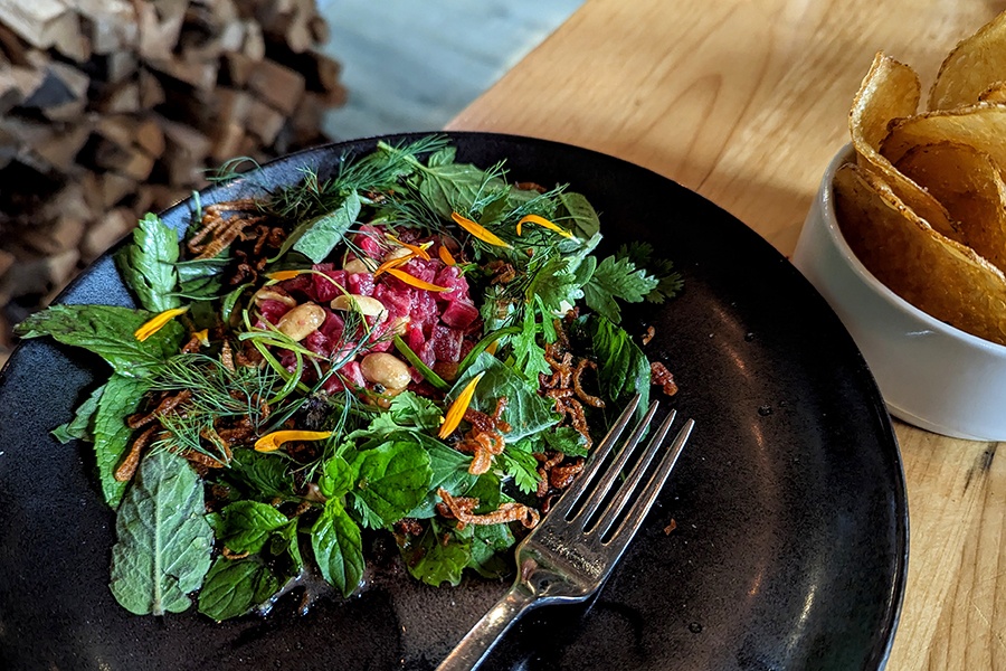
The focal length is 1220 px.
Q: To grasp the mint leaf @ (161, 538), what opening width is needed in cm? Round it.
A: 3 cm
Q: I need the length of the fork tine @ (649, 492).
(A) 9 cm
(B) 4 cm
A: B
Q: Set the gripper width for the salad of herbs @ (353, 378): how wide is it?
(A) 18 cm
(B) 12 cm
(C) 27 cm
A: A
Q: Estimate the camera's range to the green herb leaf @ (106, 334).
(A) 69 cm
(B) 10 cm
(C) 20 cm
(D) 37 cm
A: D
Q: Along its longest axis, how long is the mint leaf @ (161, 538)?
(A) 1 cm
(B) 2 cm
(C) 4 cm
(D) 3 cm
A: C
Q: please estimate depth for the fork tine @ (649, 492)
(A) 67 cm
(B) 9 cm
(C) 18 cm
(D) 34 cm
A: D
